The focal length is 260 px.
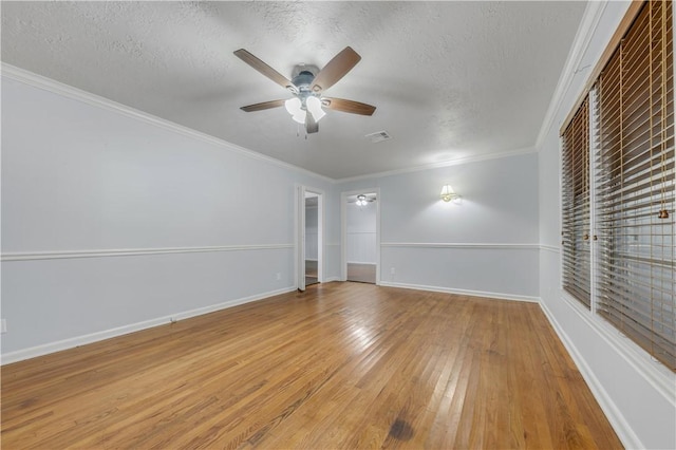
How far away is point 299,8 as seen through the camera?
1566 mm

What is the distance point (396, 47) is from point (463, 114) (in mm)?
1438

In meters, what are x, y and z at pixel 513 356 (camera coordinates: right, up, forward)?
(1.52, -1.14, 2.21)

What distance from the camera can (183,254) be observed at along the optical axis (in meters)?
3.28

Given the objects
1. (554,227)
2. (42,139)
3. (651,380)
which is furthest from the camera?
(554,227)

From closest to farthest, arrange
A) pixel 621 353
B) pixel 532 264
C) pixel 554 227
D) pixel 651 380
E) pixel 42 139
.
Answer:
pixel 651 380 < pixel 621 353 < pixel 42 139 < pixel 554 227 < pixel 532 264

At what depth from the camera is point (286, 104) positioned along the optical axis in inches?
86.2

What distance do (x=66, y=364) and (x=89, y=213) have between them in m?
1.35

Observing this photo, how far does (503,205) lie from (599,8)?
10.3 feet

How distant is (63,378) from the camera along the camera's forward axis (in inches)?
74.9

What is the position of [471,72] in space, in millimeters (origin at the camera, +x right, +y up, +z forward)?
(1120, 1279, 2146)

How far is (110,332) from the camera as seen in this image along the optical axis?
261 centimetres

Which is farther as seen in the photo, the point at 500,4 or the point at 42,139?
the point at 42,139

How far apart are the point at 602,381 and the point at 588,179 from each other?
1322mm

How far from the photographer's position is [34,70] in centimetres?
214

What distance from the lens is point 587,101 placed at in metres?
1.85

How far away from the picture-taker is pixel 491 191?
4.32 meters

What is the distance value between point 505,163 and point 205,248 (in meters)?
4.82

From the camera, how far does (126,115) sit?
9.13 ft

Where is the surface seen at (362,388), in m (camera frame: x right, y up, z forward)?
(0.17, -1.13, 1.77)

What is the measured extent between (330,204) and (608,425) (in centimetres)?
508

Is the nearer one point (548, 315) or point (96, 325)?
point (96, 325)

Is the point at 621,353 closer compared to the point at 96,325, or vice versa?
the point at 621,353
